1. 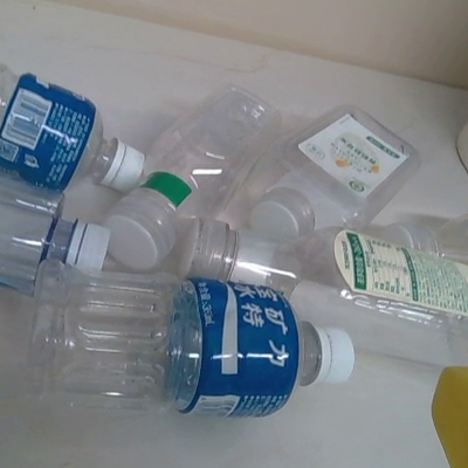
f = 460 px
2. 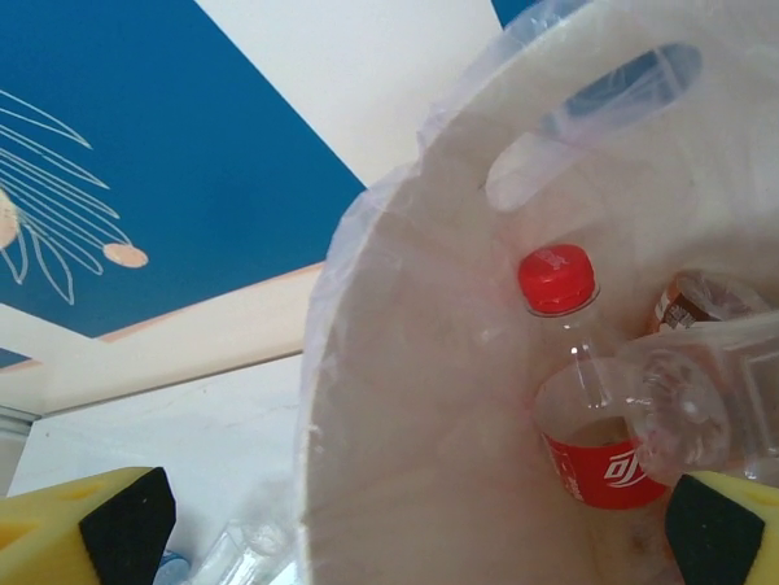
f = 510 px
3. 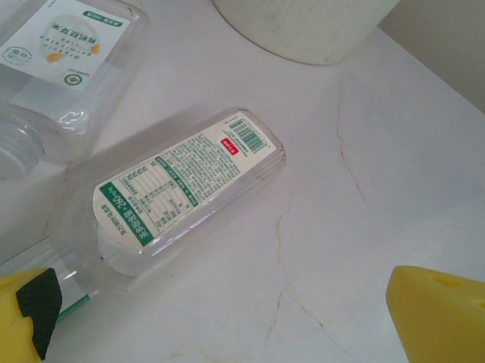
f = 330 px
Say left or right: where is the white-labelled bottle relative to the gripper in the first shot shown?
Right.
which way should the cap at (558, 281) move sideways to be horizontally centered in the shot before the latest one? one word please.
Left.
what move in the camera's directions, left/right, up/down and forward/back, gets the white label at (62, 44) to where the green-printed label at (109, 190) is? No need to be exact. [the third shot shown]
Right 5 centimetres, down 10 centimetres, back 6 centimetres.
